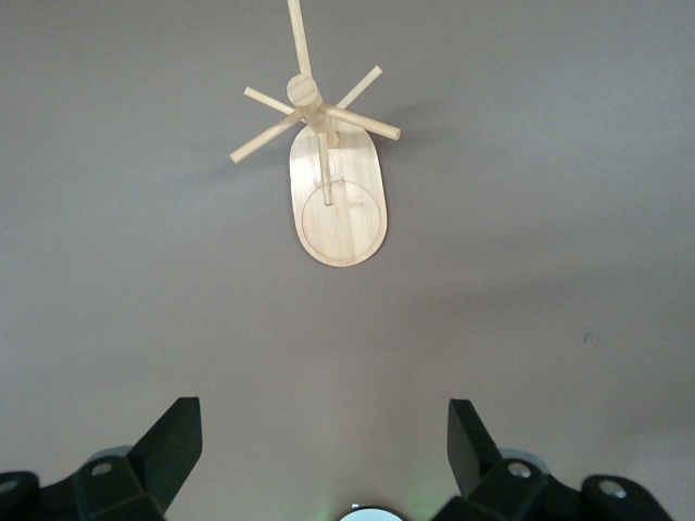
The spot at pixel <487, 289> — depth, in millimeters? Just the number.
650
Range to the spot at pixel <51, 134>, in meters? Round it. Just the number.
0.63
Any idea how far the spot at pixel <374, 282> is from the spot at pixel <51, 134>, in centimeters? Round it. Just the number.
54
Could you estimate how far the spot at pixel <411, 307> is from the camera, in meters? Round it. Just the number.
0.66
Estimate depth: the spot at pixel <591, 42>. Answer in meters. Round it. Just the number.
0.59
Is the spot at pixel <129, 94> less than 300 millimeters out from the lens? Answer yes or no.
No
